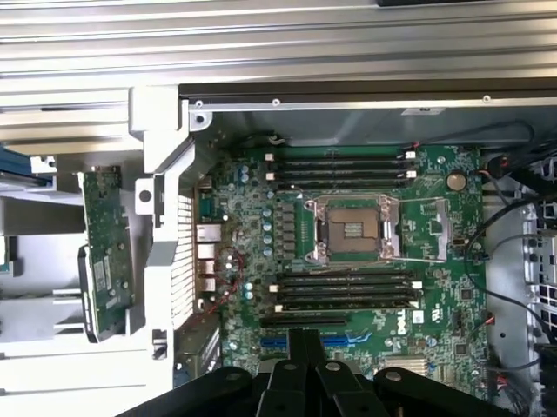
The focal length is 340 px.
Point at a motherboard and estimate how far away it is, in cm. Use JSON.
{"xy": [341, 242], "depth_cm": 36.5}
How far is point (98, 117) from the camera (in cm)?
39.3
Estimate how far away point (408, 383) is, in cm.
9.8
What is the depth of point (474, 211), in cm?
36.8
